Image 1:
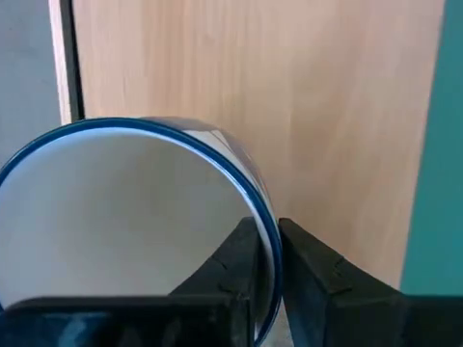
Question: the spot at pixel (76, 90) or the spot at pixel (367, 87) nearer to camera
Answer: The spot at pixel (367, 87).

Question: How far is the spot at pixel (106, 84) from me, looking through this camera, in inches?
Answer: About 7.4 inches.

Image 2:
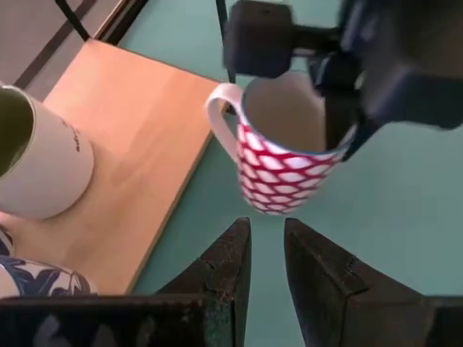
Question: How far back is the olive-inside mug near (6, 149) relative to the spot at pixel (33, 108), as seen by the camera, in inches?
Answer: About 2.1 inches.

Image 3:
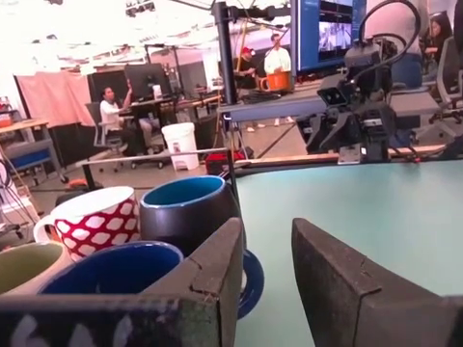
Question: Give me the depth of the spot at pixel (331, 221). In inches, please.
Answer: About 20.2 inches.

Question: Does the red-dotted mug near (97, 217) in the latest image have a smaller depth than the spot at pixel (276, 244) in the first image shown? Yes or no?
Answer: No.

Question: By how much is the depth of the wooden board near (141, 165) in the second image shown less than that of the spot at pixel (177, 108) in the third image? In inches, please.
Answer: 160.1 inches.

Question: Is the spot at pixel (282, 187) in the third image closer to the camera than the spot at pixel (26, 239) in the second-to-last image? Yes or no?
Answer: No.

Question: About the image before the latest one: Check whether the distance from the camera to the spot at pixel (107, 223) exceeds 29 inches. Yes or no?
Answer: No.

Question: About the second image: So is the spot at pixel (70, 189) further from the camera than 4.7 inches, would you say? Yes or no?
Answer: Yes.

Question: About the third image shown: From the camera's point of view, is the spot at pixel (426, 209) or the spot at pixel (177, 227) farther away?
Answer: The spot at pixel (426, 209).

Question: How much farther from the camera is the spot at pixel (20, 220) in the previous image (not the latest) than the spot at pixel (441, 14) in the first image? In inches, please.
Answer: 6.5 inches.

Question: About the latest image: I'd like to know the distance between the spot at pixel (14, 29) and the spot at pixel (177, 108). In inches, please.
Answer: About 96.2 inches.

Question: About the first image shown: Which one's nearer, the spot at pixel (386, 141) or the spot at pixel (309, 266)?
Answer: The spot at pixel (309, 266).

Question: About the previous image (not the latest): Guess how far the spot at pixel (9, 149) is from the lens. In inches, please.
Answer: About 11.9 inches.

